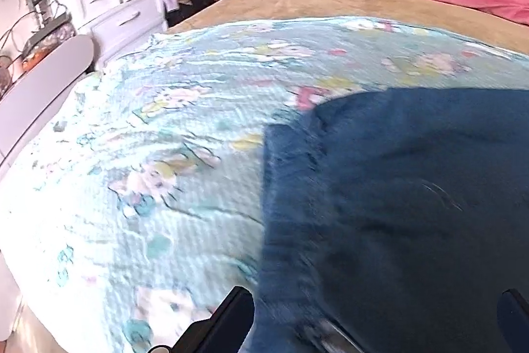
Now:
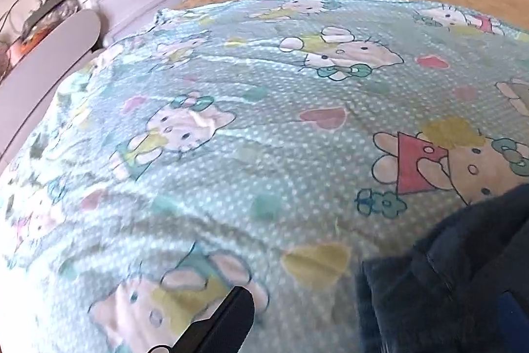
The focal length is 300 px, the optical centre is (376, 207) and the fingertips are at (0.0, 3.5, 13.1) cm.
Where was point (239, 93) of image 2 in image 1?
[214, 78]
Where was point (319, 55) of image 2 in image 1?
[265, 55]
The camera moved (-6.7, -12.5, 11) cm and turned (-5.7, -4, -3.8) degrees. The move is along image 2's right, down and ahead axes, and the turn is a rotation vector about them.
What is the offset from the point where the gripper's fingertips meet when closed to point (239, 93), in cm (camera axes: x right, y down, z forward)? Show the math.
Same point in image 1: (214, 78)
Lens distortion: too large to triangulate
Depth by eye: about 22.3 cm
Right of the camera: about -11.6 cm
Down from the camera: about -9.7 cm
From the fingertips = (right, down, depth) - fingertips = (-11.6, -9.7, 22.3) - (0.0, 3.5, 13.1) = (-11.6, -13.2, 9.2) cm
Would the fingertips close on that exact spot? no
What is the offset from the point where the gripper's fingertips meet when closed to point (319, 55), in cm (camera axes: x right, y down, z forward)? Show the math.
Same point in image 1: (265, 55)
Lens distortion: too large to triangulate
Depth by eye: about 25.6 cm
Right of the camera: about -5.4 cm
Down from the camera: about -14.5 cm
From the fingertips = (right, down, depth) - fingertips = (-5.4, -14.5, 25.6) - (0.0, 3.5, 13.1) = (-5.4, -18.0, 12.5) cm
Would the fingertips close on that exact spot? no
